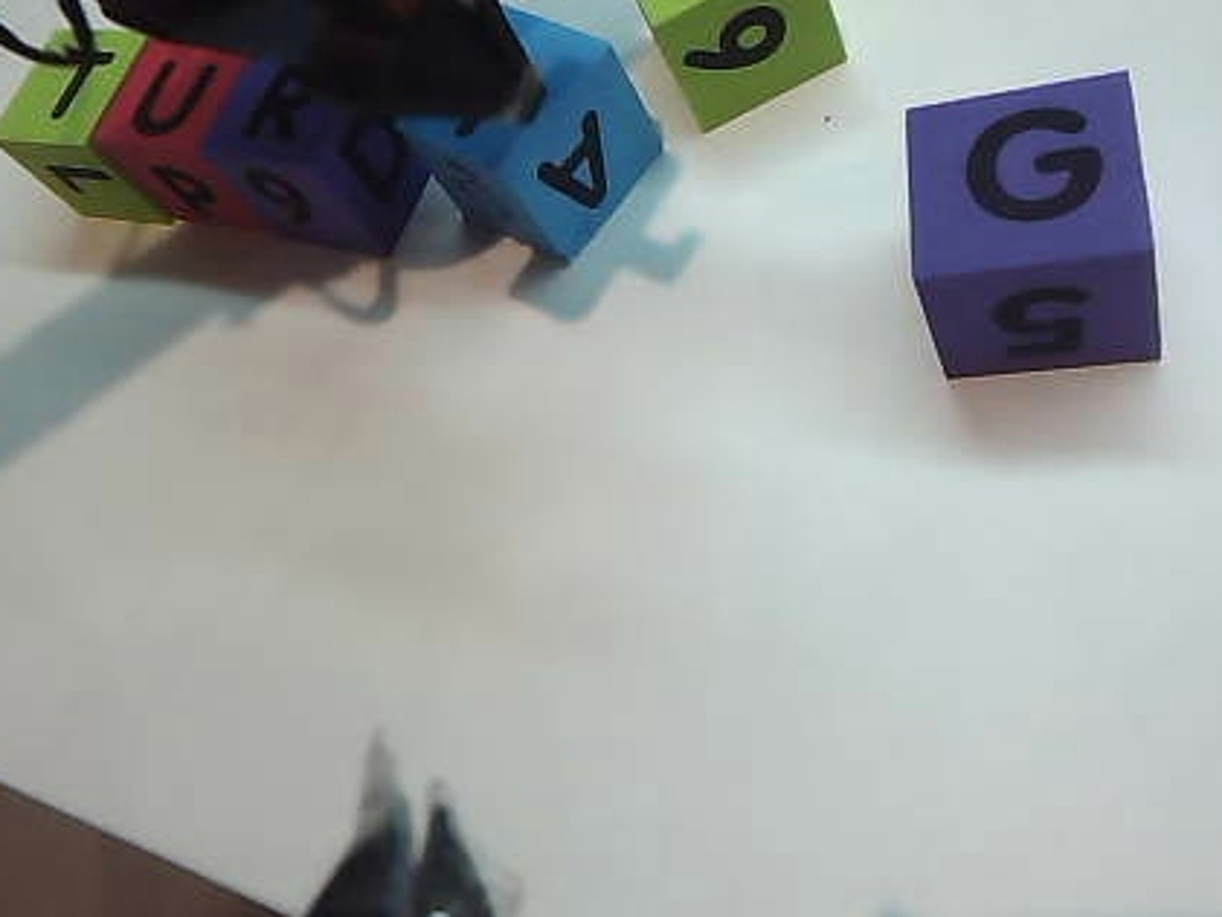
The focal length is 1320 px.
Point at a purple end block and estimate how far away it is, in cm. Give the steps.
Position in the image: (1026, 181)
Edges: (1010, 93), (1047, 366)
Size in the image = √((1047 − 1010)² + (366 − 93)²) = 275 px
Actual size ≈ 6.8 cm
Depth = focal length × actual size ÷ size in the image = 1320 × 6.8 ÷ 275 = 32.6 cm
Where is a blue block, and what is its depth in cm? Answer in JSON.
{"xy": [541, 181], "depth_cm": 38.3}
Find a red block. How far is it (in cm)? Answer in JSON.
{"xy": [166, 103], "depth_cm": 44.8}
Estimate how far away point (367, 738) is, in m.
0.355
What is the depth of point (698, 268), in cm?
38.9
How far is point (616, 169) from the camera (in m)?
0.405
